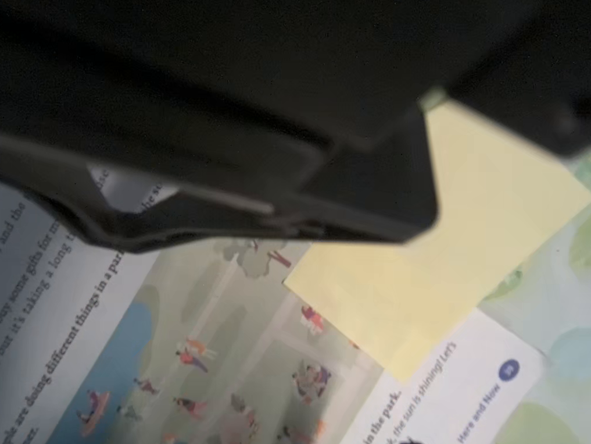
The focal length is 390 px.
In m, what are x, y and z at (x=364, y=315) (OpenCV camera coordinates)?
(0.023, 0.030, 0.132)

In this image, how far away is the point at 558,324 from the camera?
14.3cm

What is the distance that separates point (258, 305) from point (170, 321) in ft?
0.093

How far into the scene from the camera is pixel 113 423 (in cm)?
12.5

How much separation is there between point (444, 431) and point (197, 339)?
9.1 centimetres

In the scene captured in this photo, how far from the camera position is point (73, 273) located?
121mm

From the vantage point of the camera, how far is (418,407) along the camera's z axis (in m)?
0.136

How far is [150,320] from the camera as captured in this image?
124 millimetres

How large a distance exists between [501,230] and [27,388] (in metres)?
0.163

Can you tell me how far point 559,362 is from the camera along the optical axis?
0.143 metres

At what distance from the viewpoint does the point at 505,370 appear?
141 millimetres

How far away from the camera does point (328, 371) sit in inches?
5.17

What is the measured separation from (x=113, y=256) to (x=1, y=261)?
34mm

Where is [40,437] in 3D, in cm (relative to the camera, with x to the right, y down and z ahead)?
(-8.1, 6.4, 12.3)

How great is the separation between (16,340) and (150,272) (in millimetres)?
46

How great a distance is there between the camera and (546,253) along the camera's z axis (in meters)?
0.140

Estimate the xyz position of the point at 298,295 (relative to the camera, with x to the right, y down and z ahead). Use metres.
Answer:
(0.001, 0.023, 0.129)

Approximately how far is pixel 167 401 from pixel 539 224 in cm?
13.9
